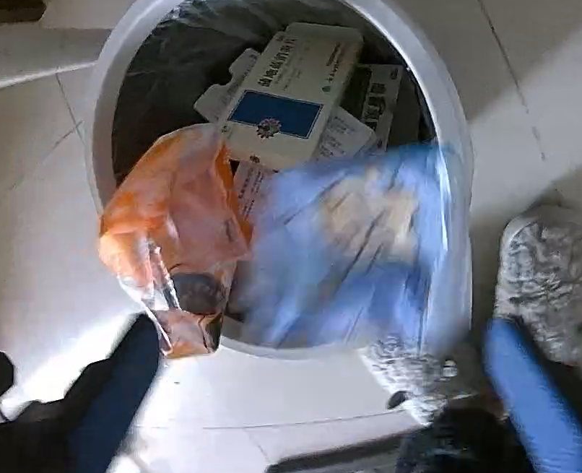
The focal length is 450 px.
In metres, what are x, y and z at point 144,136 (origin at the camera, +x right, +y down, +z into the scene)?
(-0.108, -0.070, 0.307)

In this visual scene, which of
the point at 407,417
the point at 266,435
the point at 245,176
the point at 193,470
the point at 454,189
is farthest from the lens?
the point at 193,470

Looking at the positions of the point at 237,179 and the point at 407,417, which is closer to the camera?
the point at 237,179

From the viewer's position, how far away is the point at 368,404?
60.2 centimetres

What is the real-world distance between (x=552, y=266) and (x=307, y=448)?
494mm

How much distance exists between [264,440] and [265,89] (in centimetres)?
63.3

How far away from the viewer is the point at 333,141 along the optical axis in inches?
10.47

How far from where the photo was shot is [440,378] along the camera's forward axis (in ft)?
1.447

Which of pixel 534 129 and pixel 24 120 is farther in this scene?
pixel 24 120

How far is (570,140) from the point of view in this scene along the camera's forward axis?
1.252 feet

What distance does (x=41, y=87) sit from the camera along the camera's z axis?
0.633 meters

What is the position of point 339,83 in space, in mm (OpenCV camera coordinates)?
(31, -100, 279)

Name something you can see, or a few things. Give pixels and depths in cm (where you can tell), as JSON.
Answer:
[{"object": "blue rectangle", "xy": [284, 111], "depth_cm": 27.2}, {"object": "blue wrapper", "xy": [345, 241]}]

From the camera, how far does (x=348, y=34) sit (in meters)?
0.299

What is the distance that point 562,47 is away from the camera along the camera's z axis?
35.0 cm

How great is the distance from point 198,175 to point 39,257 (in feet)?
2.386

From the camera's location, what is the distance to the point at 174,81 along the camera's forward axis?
0.986 feet

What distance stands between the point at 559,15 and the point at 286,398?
624 millimetres
